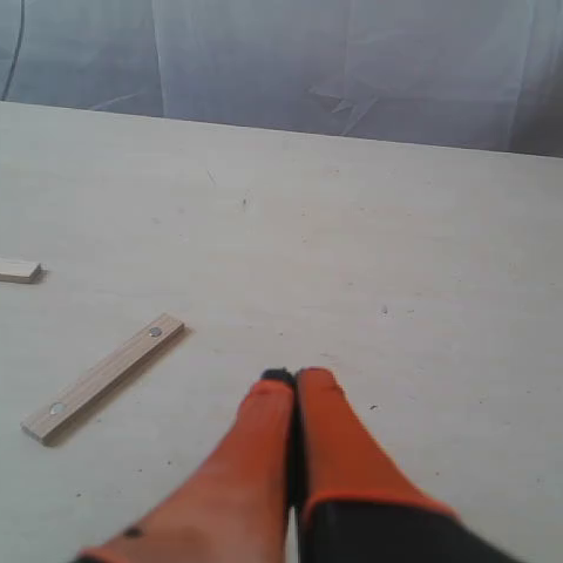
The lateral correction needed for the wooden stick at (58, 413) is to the left.
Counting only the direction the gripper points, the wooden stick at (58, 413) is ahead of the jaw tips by 16.9 cm.
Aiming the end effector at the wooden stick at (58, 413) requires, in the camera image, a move down.
